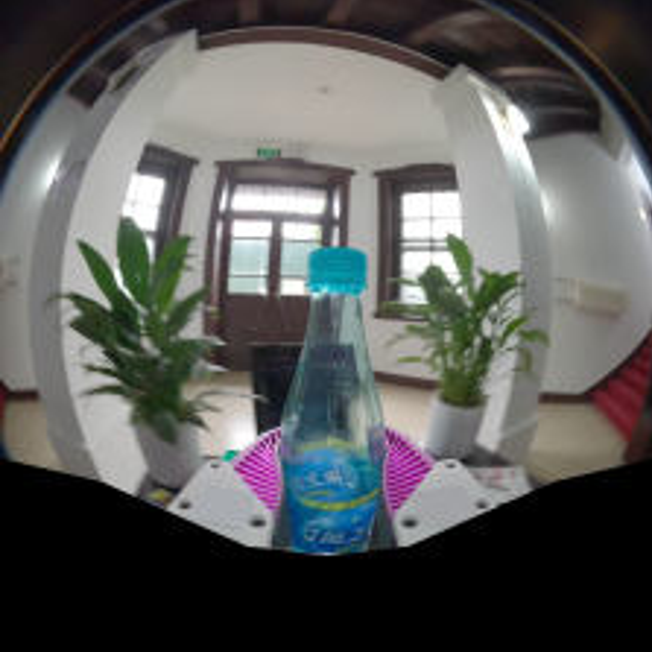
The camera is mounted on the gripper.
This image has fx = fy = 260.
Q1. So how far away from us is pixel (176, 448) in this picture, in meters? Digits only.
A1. 0.384

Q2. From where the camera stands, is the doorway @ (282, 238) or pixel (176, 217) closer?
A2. pixel (176, 217)

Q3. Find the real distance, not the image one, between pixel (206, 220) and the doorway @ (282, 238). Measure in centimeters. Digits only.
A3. 114.1

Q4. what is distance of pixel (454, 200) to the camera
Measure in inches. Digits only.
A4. 105.4

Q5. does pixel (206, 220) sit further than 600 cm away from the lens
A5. No.

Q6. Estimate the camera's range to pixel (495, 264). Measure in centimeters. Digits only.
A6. 110.2

